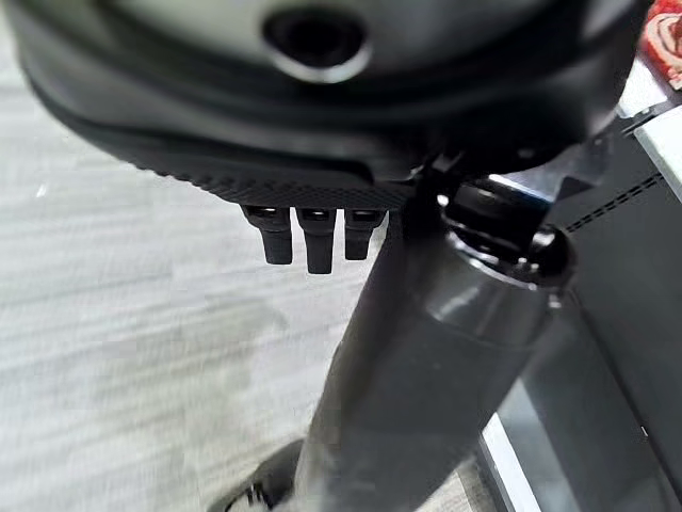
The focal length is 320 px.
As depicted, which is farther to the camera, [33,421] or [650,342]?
[650,342]

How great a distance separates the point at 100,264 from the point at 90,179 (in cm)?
19.6

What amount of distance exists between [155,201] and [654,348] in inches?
41.24

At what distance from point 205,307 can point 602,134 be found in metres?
0.67

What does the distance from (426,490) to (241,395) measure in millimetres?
544

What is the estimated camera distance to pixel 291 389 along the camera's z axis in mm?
625

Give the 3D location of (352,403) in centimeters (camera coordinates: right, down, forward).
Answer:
(-0.2, 4.9, 11.6)

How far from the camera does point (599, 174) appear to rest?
3.02 inches

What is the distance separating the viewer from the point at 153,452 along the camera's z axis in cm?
53.2

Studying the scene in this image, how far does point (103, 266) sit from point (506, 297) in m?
0.75

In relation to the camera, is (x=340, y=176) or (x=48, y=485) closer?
(x=340, y=176)

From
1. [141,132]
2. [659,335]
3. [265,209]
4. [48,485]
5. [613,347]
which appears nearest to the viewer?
[141,132]

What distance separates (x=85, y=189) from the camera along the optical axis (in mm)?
661

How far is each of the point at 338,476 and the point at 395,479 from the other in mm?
25

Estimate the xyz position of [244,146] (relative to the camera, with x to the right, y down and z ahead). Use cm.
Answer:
(-2.3, -2.5, 6.6)

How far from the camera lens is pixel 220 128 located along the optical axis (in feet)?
0.20

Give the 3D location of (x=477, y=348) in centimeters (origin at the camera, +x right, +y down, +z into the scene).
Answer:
(3.2, 2.1, 8.5)

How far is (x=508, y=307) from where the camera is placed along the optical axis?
3.11 inches

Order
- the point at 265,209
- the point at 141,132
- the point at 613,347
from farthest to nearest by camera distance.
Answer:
the point at 613,347, the point at 265,209, the point at 141,132

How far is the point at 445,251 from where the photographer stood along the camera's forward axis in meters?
0.08

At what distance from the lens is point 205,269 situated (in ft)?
2.18

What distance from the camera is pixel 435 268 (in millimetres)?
84

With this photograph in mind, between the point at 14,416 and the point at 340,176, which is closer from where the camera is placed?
the point at 340,176
